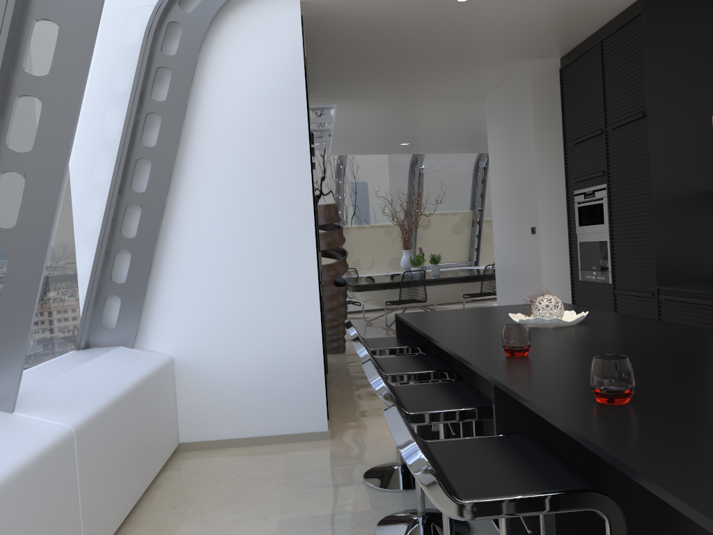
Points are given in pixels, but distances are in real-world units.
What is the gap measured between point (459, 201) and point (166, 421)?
10101mm

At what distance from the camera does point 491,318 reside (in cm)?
313

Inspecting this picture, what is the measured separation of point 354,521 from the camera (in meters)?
2.85

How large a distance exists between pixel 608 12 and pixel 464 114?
11.1 ft

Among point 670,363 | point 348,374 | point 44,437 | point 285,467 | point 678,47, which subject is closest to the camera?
point 670,363

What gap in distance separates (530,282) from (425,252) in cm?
698

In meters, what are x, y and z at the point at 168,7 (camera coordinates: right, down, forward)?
(-1.19, -1.64, 3.90)

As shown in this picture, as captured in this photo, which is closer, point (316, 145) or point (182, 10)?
point (182, 10)

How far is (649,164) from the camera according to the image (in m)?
4.37

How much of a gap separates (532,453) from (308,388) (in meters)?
2.77

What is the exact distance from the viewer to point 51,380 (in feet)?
9.50

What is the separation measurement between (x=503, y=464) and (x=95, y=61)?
112 inches

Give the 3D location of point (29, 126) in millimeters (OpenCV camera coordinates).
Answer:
(-1398, -603, 2640)

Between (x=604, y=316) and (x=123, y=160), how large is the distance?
9.61 feet

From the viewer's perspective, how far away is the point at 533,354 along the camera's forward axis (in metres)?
2.09

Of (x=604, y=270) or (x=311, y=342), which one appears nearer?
(x=311, y=342)

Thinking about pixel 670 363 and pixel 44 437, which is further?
pixel 44 437

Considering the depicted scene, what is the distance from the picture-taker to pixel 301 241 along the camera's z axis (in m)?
4.08

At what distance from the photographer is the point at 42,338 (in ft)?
10.7

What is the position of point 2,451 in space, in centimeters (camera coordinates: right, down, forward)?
(-116, 60, 203)

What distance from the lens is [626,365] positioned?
1.40m

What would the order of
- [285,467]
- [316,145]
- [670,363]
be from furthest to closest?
[316,145] > [285,467] > [670,363]

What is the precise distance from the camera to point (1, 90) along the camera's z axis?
2316 mm
